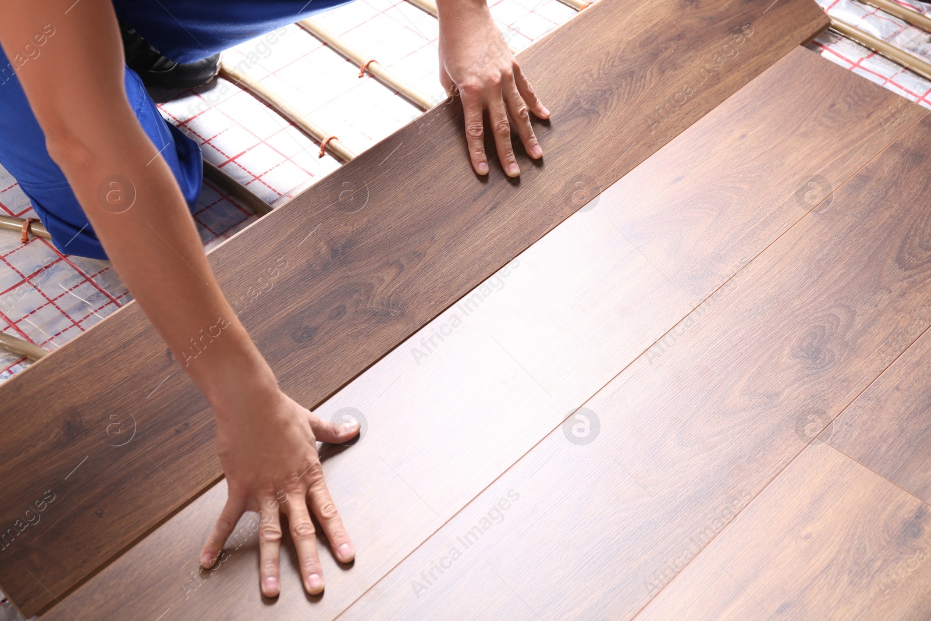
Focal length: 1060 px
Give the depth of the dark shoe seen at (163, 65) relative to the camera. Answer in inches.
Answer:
Depth: 49.8 in.
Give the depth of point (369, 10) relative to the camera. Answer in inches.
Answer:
Depth: 54.4 in.
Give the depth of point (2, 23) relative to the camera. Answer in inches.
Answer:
Depth: 27.4 in.
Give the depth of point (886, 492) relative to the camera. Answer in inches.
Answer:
Depth: 33.4 in.
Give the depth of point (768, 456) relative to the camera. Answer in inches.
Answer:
Depth: 33.9 in.
